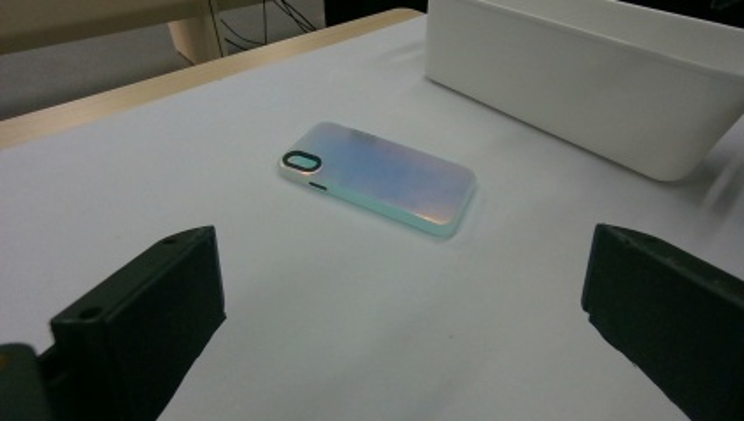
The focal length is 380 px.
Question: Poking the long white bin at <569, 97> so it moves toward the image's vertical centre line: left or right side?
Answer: right

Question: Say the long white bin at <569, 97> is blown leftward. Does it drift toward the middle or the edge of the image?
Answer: the middle

